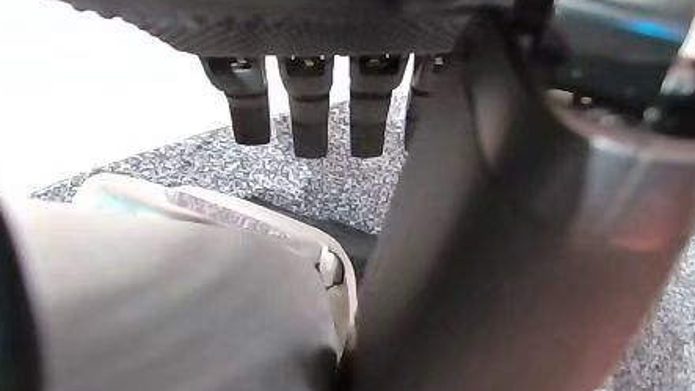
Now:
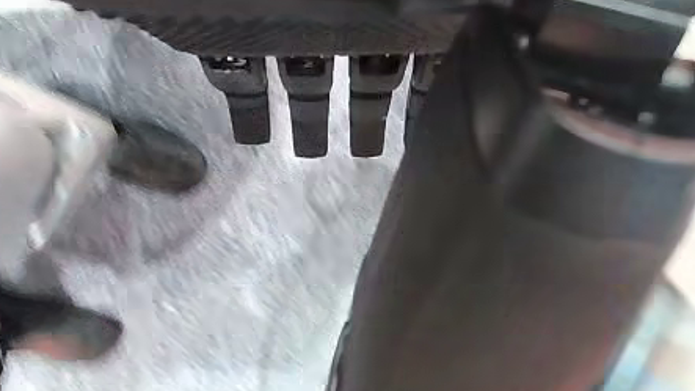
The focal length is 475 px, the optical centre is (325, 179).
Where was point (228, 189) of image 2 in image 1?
hidden
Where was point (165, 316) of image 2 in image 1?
out of view
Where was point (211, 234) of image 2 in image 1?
hidden
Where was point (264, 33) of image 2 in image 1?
on the gripper
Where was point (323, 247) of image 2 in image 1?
hidden
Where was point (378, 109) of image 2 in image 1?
on the gripper
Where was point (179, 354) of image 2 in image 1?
out of view
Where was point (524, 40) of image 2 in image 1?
on the gripper
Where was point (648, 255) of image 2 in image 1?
on the gripper
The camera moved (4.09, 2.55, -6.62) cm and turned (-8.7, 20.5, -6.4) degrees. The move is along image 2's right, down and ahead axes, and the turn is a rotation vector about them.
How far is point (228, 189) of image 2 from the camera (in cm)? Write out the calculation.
Match in image 1: hidden, so can't triangulate
Depth ≈ 59.9 cm
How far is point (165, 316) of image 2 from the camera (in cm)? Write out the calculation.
Match in image 1: out of view, so can't triangulate
Depth ≈ 60.7 cm
